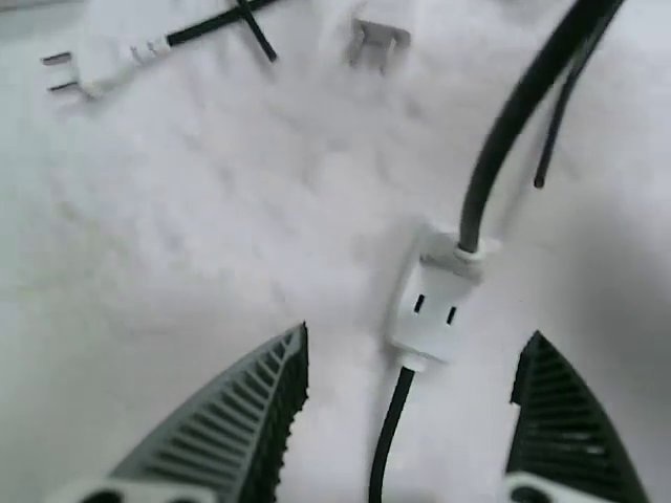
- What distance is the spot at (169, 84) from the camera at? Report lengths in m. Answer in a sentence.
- The spot at (169, 84) sits about 0.202 m away.
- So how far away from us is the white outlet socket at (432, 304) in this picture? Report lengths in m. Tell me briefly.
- 0.183 m.
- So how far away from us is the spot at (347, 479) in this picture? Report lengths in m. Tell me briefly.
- 0.195 m.
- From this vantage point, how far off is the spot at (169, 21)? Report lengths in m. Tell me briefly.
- Maybe 0.202 m.
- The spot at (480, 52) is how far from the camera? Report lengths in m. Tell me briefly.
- Roughly 0.182 m from the viewpoint.
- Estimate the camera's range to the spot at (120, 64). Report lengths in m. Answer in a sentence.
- It's roughly 0.198 m from the lens.
